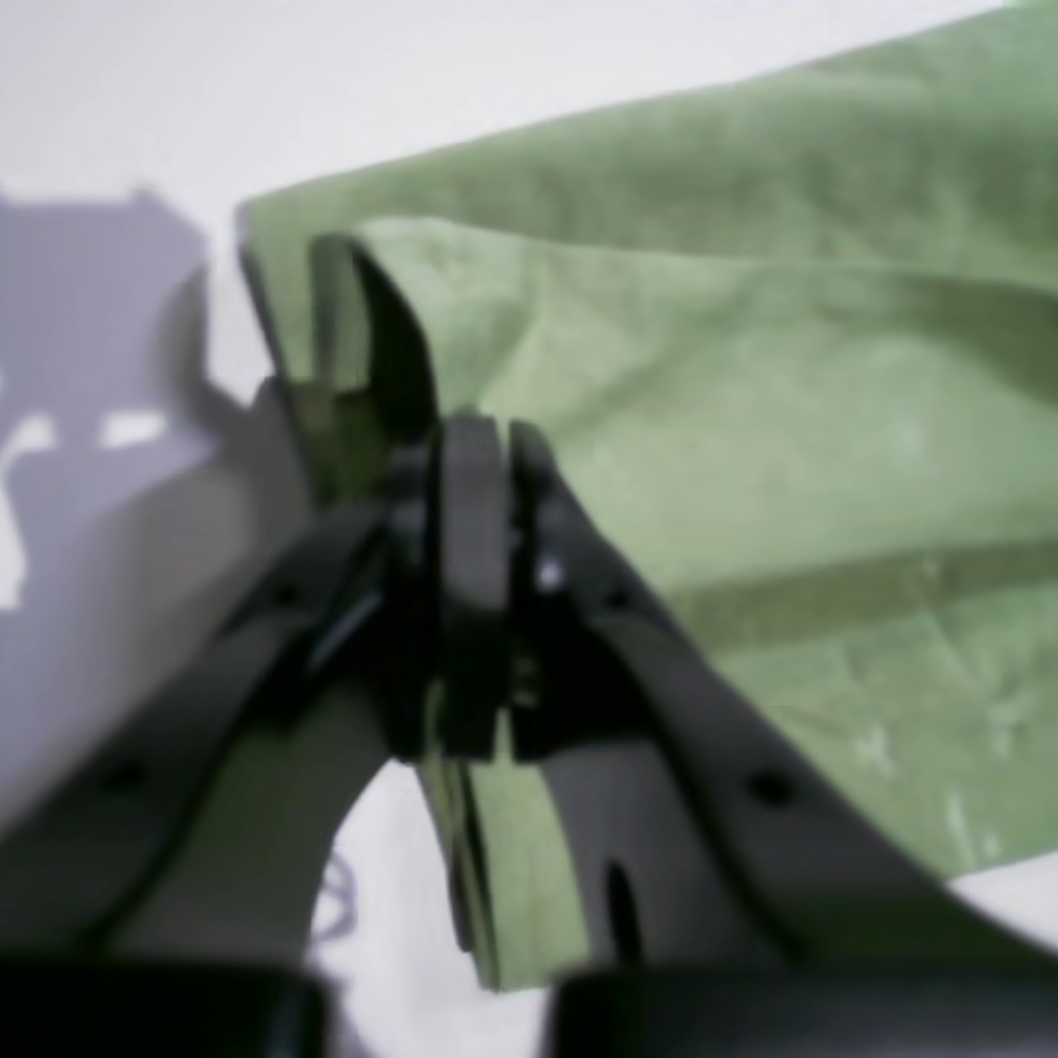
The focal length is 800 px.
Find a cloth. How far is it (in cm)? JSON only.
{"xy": [919, 306], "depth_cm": 17.2}
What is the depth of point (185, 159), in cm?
16.2
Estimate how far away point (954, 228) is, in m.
0.17
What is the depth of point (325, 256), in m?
0.16
